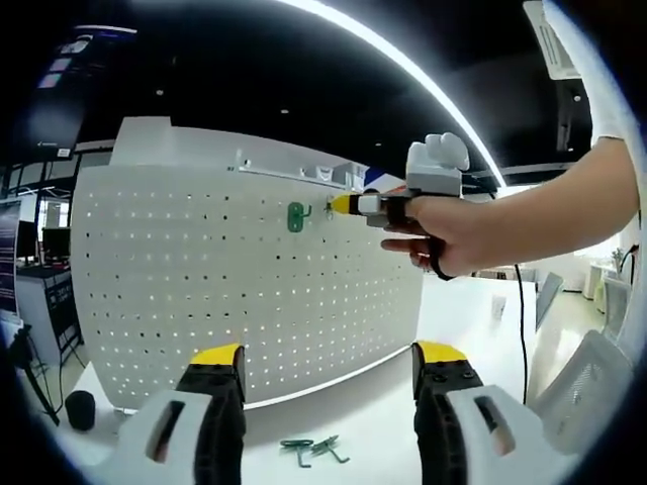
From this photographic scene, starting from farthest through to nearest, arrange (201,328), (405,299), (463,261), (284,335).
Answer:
(405,299)
(284,335)
(201,328)
(463,261)

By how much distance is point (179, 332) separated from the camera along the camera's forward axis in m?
0.216

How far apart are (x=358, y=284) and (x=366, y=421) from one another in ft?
0.817

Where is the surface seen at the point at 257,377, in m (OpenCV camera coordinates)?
(-0.109, 0.205, 0.277)

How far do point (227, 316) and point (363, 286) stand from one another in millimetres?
247

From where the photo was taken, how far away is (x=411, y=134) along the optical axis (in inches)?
111.18

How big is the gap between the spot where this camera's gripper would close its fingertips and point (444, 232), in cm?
15.4

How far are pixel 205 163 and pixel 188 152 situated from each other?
29.9 centimetres

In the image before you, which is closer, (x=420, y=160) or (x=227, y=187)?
(x=420, y=160)

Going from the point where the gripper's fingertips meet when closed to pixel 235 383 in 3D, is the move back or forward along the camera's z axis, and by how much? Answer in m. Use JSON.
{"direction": "back", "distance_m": 0.056}

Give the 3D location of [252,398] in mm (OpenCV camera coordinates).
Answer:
(-121, 249, 269)

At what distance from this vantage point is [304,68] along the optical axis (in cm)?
162.3

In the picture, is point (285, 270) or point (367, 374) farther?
point (367, 374)

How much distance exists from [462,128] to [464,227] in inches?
115.30

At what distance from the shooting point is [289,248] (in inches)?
12.15

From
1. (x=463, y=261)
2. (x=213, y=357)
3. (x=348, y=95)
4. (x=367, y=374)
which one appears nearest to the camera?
(x=213, y=357)

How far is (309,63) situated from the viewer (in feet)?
5.113

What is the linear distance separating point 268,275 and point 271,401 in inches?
8.91

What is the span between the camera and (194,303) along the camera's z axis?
23.1 centimetres

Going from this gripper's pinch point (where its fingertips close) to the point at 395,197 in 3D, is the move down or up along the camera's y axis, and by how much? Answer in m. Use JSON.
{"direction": "up", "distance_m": 0.106}

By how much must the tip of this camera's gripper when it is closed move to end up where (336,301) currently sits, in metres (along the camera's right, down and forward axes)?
(0.019, 0.044, 0.235)

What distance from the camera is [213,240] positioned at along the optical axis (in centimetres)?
24.6

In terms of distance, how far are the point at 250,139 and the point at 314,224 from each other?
9.460 ft

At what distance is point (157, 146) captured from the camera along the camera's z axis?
1.825m

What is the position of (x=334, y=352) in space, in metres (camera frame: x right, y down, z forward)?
(0.014, 0.196, 0.362)

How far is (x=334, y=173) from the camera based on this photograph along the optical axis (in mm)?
3025

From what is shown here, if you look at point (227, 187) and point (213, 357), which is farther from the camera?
point (227, 187)
